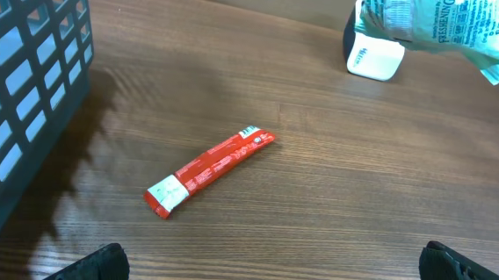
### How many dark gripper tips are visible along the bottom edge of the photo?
Two gripper tips

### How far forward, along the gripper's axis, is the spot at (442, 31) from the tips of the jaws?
6.4 cm

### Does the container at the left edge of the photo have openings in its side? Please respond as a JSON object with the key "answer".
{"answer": "yes"}

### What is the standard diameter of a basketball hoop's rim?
The standard diameter of a basketball hoop's rim is 18 inches, or approximately 46 centimetres.

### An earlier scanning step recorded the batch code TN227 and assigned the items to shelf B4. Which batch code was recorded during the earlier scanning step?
The recorded batch code was TN227.

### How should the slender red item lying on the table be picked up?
It should be grasped gently across its narrow middle, without squeezing hard, and lifted straight up.

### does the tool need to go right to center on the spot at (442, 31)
Yes

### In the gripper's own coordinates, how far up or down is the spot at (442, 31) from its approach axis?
6.8 cm up

